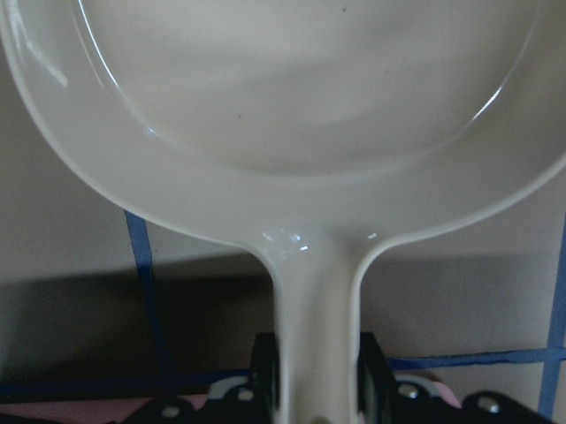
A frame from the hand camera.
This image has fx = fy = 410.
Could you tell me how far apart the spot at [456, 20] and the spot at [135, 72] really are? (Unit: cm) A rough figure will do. 15 cm
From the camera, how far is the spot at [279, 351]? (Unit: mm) 143 mm
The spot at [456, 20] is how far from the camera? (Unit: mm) 180 mm
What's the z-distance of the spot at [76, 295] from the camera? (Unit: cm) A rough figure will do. 24 cm
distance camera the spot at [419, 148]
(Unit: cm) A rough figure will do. 19 cm
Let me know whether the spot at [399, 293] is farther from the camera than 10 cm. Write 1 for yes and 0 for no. 1
